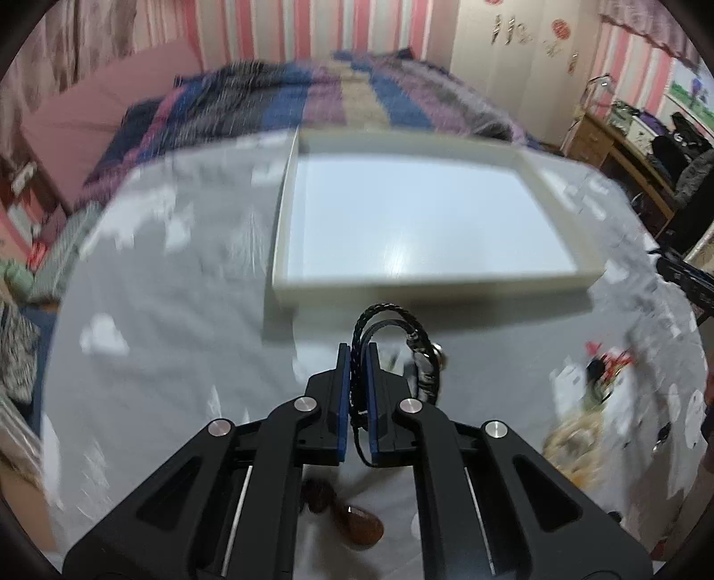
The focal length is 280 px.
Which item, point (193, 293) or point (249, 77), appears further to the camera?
point (249, 77)

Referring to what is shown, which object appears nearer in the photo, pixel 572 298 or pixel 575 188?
pixel 572 298

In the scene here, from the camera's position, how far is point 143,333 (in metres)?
0.18

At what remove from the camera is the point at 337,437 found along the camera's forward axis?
6.5 centimetres

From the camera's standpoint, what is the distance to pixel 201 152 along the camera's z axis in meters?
0.33

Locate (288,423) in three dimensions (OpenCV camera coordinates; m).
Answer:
(-0.018, 0.037, 0.065)

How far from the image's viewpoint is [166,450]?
133 mm

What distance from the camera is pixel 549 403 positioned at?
167 millimetres

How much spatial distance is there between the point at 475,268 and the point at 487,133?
97.4 centimetres

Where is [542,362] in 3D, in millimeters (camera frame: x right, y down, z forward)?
(156, 66, 187)

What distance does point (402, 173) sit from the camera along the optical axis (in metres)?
0.31

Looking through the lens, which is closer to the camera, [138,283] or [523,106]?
[138,283]

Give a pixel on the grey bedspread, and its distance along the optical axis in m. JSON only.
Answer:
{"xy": [178, 312], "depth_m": 0.194}

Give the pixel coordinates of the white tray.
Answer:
[285,222]

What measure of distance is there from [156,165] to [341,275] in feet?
1.22

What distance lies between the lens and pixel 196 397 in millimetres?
159

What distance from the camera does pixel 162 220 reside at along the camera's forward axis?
254 mm

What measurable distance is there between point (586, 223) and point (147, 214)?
23.95 inches

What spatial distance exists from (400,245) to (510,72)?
2581mm
